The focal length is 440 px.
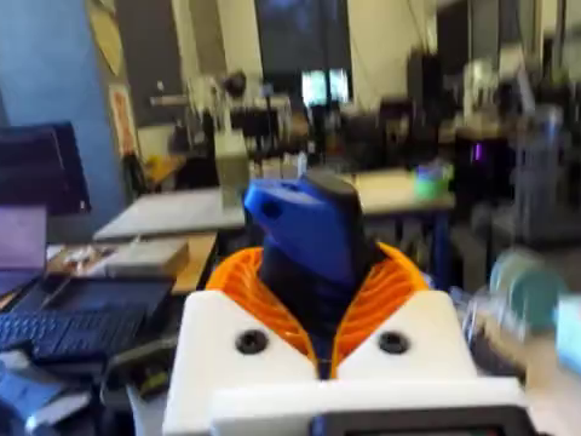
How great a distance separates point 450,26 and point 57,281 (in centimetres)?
379.0

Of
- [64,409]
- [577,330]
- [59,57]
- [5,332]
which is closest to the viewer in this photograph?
[64,409]

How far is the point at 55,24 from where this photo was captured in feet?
5.598

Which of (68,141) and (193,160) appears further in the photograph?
(193,160)

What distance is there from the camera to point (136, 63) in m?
2.701

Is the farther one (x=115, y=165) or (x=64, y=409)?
(x=115, y=165)

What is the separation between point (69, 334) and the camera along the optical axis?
28.67 inches

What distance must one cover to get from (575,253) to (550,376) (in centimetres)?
252.1

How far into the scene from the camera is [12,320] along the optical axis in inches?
30.50

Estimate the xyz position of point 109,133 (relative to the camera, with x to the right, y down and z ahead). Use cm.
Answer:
(-72.0, -33.7, 181.4)

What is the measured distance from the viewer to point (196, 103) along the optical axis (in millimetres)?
3127

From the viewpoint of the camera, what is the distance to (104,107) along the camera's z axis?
1.793 metres

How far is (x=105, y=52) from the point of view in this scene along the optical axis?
1.848 meters

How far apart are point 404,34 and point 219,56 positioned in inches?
63.89

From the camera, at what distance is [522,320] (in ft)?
2.260

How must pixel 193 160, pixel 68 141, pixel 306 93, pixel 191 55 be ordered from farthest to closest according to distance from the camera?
pixel 306 93 > pixel 191 55 > pixel 193 160 > pixel 68 141

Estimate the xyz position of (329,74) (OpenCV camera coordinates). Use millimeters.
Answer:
(334, -1214, 3716)

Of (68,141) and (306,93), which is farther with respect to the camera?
(306,93)

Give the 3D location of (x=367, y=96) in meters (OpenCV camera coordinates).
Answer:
(0.691, -1.093, 3.927)

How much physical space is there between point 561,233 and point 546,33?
6.421ft

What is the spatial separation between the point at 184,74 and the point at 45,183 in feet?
6.927

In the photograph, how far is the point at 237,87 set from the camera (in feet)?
10.282

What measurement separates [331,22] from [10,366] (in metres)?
3.710
